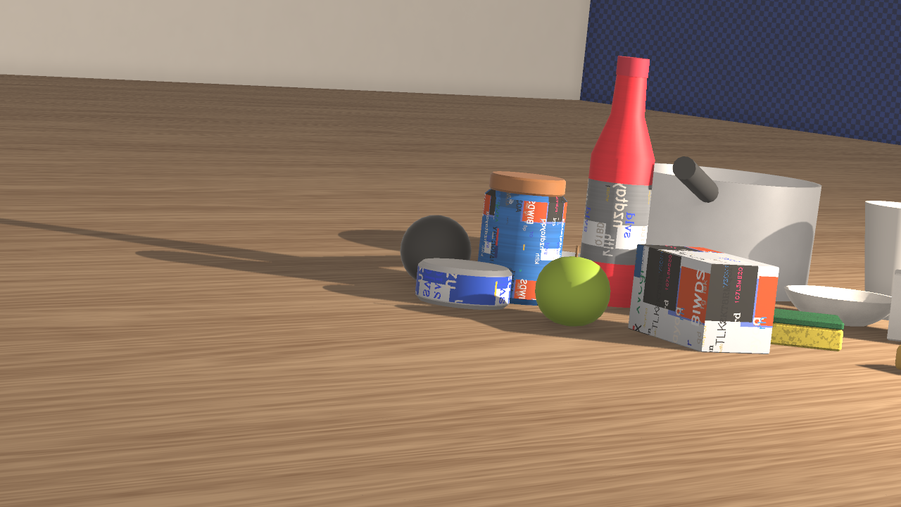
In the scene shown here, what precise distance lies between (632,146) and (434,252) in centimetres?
20.8

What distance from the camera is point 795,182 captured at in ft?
9.60

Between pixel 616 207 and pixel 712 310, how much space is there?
0.892 feet

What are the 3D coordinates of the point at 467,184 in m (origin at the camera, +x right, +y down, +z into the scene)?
(0.024, -0.095, 3.870)

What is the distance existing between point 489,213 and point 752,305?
11.76 inches

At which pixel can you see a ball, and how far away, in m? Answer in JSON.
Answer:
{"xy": [433, 241], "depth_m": 2.602}

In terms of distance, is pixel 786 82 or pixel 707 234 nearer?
pixel 707 234

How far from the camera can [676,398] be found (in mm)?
2087

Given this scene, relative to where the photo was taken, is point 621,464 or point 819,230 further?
point 819,230

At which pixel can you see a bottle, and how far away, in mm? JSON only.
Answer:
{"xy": [620, 183], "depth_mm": 2608}

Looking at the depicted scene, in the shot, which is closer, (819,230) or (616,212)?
(616,212)

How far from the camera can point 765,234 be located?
2.79m

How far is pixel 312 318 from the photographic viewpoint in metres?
2.32

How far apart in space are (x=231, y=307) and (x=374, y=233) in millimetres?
739

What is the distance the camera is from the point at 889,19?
20.194ft

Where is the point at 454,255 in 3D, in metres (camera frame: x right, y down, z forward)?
(0.004, 0.002, 2.606)

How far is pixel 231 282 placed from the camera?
8.225 feet

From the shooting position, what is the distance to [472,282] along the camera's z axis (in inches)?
97.91

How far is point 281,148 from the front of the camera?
13.660 ft
